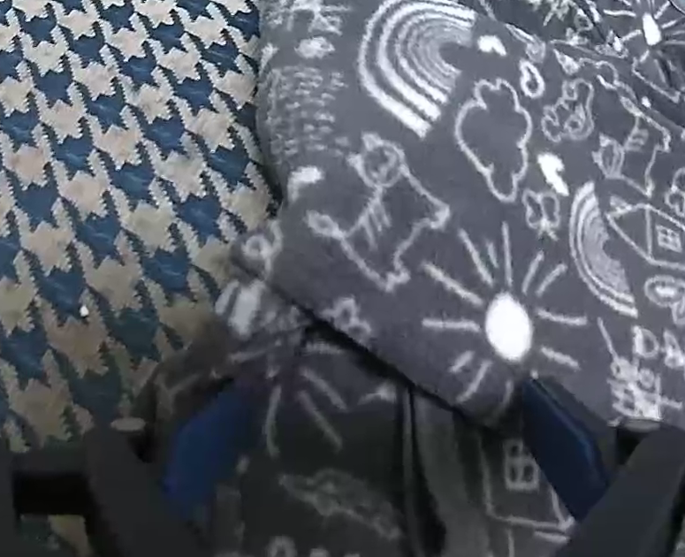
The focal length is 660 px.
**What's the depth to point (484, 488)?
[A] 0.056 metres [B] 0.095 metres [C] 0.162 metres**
C

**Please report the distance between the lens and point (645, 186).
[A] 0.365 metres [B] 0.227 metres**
B

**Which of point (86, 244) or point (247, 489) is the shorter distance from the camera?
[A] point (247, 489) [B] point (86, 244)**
A

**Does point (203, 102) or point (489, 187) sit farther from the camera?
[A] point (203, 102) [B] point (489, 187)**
A

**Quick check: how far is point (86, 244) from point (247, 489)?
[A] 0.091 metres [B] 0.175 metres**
A

